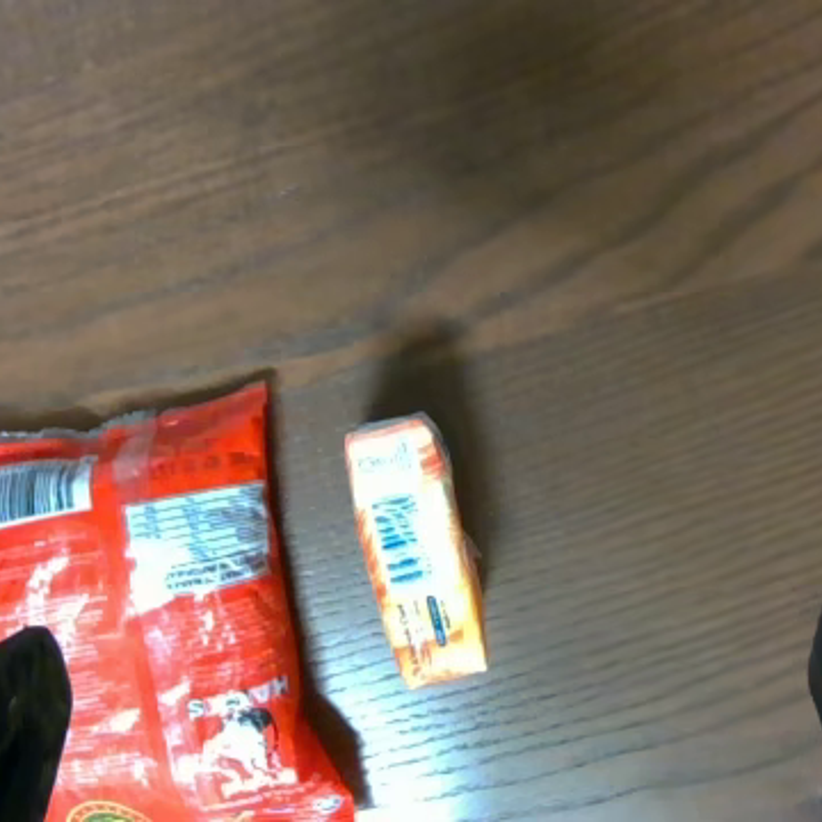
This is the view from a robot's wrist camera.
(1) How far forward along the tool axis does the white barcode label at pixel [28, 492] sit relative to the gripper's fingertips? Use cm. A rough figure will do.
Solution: 13
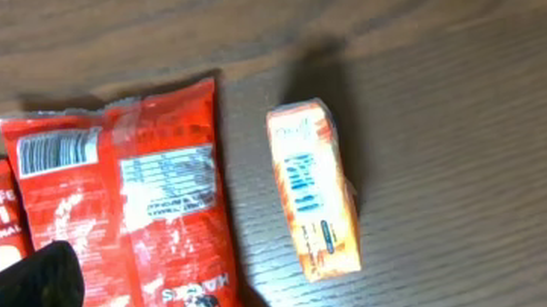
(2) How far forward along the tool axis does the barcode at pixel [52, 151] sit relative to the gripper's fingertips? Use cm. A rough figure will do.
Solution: 13
